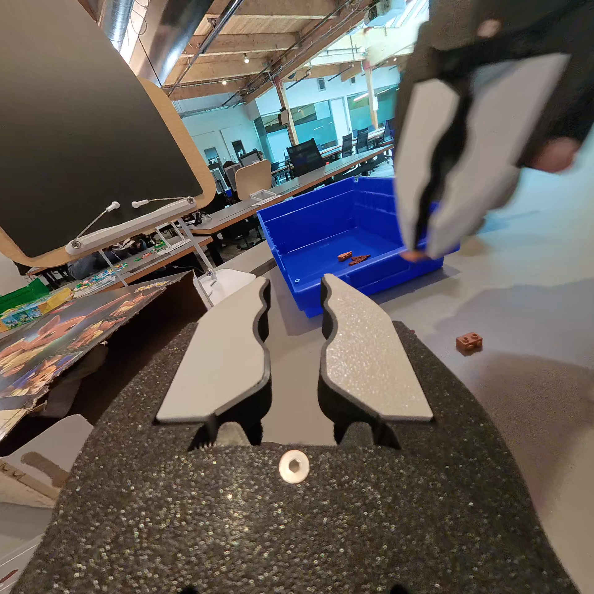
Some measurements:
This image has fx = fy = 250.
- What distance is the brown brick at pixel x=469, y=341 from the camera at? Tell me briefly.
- Maybe 8.0 inches.
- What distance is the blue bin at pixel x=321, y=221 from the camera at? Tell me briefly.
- Maybe 20.8 inches.
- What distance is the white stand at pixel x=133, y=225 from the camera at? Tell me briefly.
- Maybe 16.1 inches.
